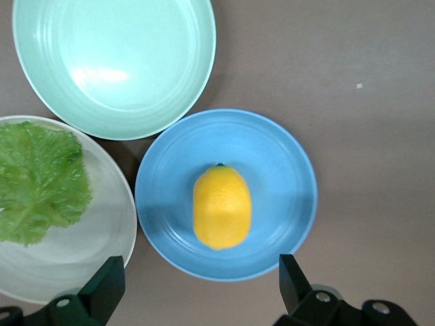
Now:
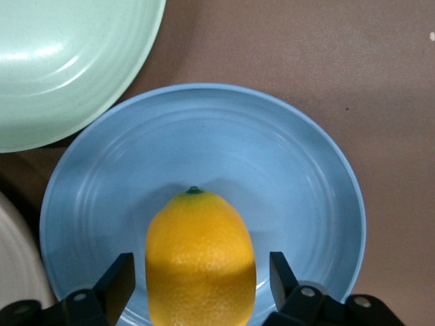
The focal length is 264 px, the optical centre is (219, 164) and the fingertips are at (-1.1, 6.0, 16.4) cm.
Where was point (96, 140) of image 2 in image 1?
[168, 136]
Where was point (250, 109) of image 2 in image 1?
[253, 122]
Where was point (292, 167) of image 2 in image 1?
[276, 157]
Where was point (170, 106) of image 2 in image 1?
[209, 119]
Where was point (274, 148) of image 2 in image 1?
[266, 145]
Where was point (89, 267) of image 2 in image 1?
[157, 210]
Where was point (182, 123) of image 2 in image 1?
[215, 129]
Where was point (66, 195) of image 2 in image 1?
[149, 166]
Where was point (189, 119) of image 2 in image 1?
[219, 127]
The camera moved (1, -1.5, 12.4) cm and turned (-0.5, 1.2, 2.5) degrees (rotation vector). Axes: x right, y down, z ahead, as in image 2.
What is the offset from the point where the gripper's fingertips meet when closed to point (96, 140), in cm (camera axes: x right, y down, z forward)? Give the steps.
Match in image 1: (168, 136)
Lens distortion: small
Without the rotation = (168, 136) rotated by (0.5, -1.2, -2.5) degrees = (161, 136)
Parallax in x = 161 - 96 = 65 px
Pixels from centre = 161 - 219 = -58 px
Depth = (focal length * move right - pixels from centre * move ahead) / parallax = (264 * 1 - (-58) * 12.4) / 65 = (264 - (-719.2)) / 65 = 983.2 / 65 = 15.1 cm
Right of the camera = (x - centre x) * depth / focal length = (96 - 219) * 15.1 / 264 = -7.0 cm
Down from the camera = (y - centre y) * depth / focal length = (140 - 164) * 15.1 / 264 = -1.4 cm
From the fingertips = (right, down, depth) - fingertips = (-7.0, -1.4, 15.1) - (-1.1, 6.0, 16.4) = (-5.9, -7.4, -1.3) cm
If I closed now, would that point be between the fingertips? no
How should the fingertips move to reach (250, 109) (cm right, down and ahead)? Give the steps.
Match in image 1: (253, 122)
Lens distortion: small
Without the rotation = (253, 122) rotated by (0.5, -1.2, -2.5) degrees = (246, 118)
Parallax in y = 118 - 109 = 9 px, too small to triangulate
Depth ≈ 15.3 cm
Right of the camera = (x - centre x) * depth / focal length = (250 - 219) * 15.3 / 264 = 1.8 cm
Down from the camera = (y - centre y) * depth / focal length = (109 - 164) * 15.3 / 264 = -3.2 cm
From the fingertips = (right, down, depth) - fingertips = (1.8, -3.2, 15.3) - (-1.1, 6.0, 16.4) = (2.9, -9.2, -1.1) cm
If I closed now, would that point be between the fingertips? no
